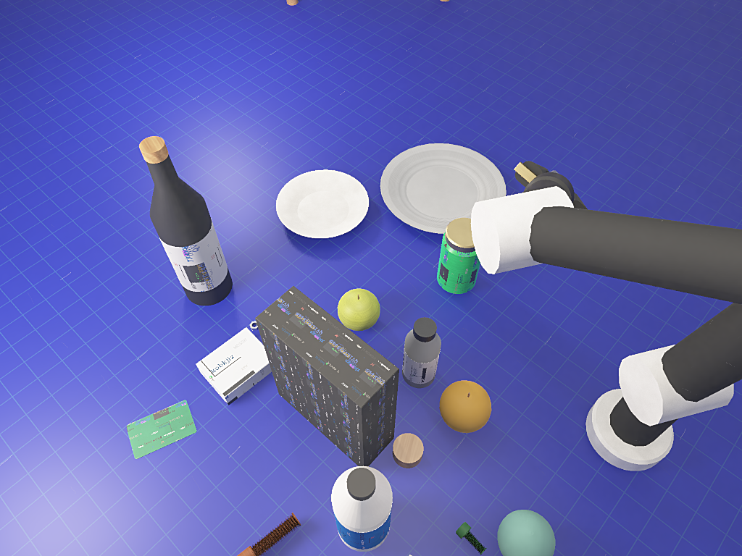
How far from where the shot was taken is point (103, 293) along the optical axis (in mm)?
943

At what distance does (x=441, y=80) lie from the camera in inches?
49.81

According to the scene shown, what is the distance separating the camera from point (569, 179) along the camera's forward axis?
3.575 feet

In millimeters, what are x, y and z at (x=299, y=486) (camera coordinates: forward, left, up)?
(764, 93, -273)

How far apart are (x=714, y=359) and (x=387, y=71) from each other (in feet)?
3.115

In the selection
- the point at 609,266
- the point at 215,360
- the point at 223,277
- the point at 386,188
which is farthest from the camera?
the point at 386,188

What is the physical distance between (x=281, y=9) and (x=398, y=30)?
0.299m

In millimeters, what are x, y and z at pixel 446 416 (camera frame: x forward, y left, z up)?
(775, -100, -184)

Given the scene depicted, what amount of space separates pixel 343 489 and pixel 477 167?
0.678 metres

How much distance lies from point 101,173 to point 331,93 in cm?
48.9

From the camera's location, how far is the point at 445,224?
1.010m

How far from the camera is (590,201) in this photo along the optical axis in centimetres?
105.6

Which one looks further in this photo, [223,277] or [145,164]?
[145,164]

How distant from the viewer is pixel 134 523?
2.422 feet

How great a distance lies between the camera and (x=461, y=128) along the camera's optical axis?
46.22 inches

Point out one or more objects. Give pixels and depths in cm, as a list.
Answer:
- plate (322, 203): 105.0 cm
- bolt (469, 537): 71.4 cm

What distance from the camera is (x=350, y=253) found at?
0.990 meters

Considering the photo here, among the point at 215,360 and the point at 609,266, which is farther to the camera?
the point at 215,360
